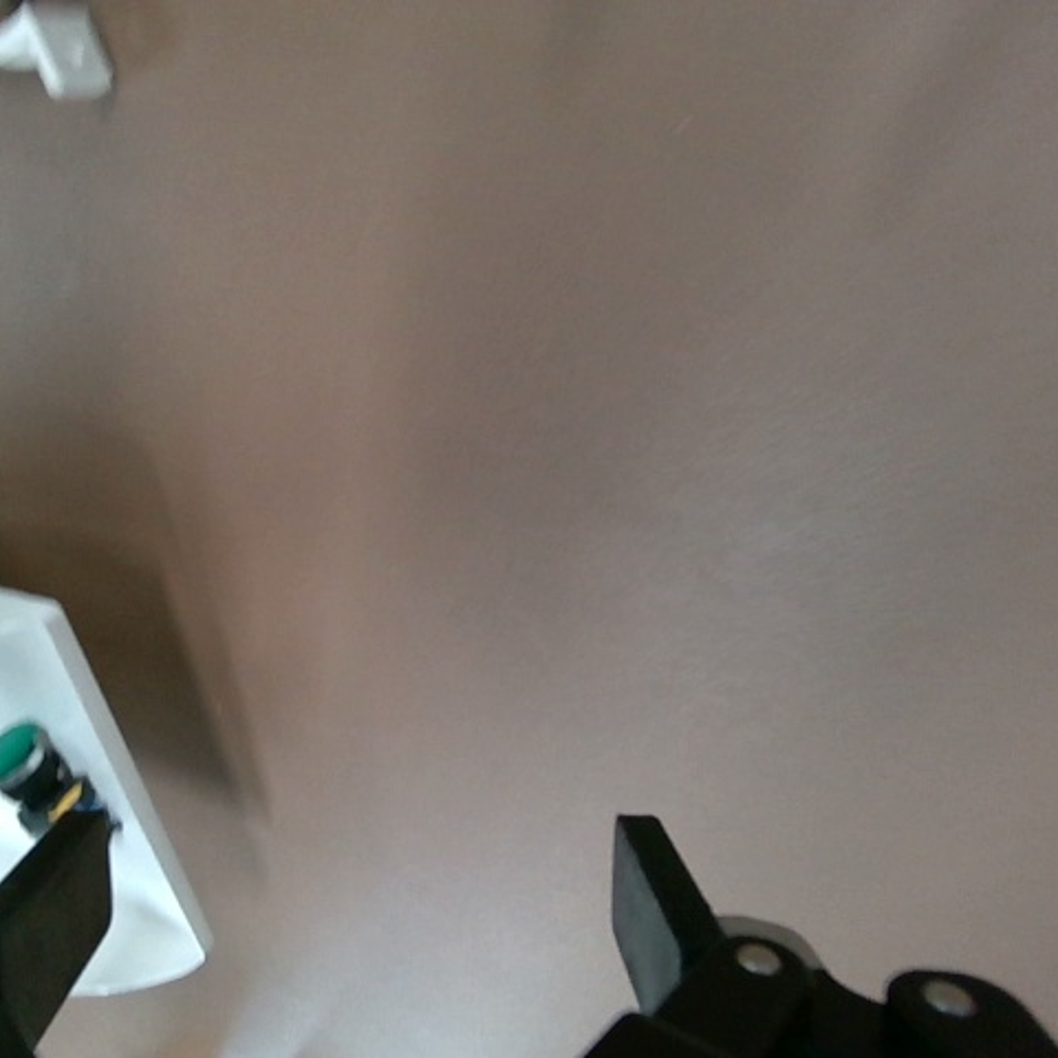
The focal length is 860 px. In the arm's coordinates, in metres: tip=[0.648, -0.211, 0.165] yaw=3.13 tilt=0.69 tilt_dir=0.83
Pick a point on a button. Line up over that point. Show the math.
Button: at (14, 757)
Where the gripper would land: (627, 470)
Error right in the image ≈ -0.273 m
Error up in the image ≈ -0.189 m
Image right, in the arm's axes = (cos(yaw), sin(yaw)) = (cos(3.13), sin(3.13)) = (-1.000, 0.012)
Image up, in the arm's axes = (-sin(yaw), cos(yaw)) = (-0.012, -1.000)
Move = error right × image right + error up × image up = -0.273 × (-1.000, 0.012) + (-0.189) × (-0.012, -1.000) = (0.275, 0.186) m
New position = tip + move = (0.648, -0.211) + (0.275, 0.186) = (0.923, -0.025) m
Length of the move = √(0.275² + 0.186²) = 0.332 m
Lined up before moving (within 0.02 m)? 0.332 ≥ 0.02, so no
